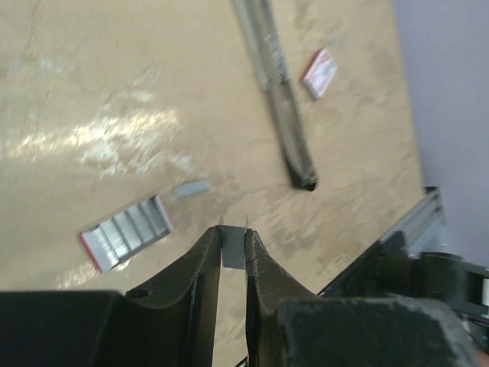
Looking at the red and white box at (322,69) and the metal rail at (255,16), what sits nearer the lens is the metal rail.
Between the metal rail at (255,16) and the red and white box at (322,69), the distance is 0.131 m.
